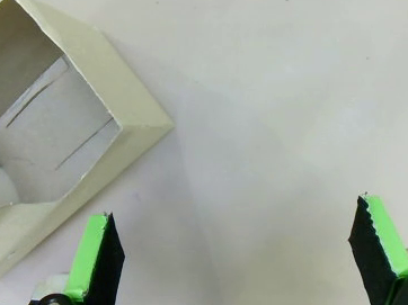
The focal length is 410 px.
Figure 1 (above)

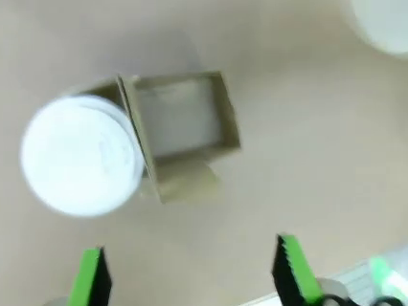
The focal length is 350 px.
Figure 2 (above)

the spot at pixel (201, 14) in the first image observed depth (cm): 23.9
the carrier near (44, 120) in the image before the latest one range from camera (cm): 25.8
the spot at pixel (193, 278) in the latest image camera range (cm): 44.4
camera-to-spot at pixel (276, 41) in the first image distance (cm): 23.2
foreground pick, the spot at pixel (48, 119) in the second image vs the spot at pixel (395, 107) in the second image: spot at pixel (48, 119) in the second image
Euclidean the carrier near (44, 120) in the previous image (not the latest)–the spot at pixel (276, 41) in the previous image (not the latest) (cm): 15.8
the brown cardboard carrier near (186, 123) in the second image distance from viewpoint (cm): 42.1
